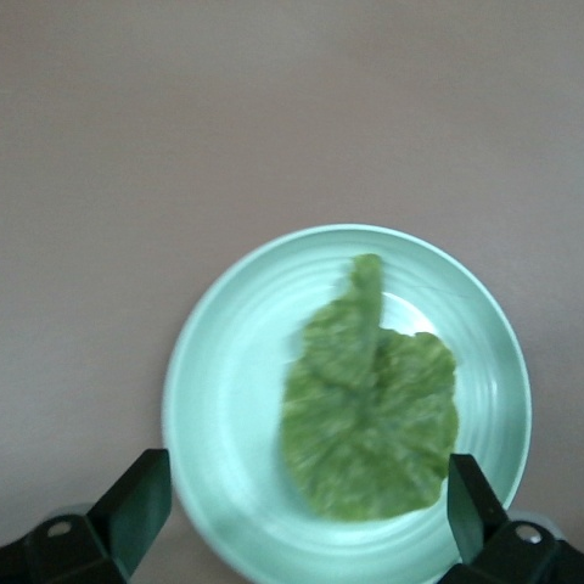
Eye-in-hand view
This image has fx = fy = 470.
The planar move that aligns the end effector with the mint green plate near (236, 346) is 5 centimeters left and 3 centimeters up.
The horizontal offset in the image from the tool tip to the lettuce near (369, 414) is 3 centimeters right.
The gripper's remaining advance to be level with the lettuce near (369, 414) is 9 centimeters.
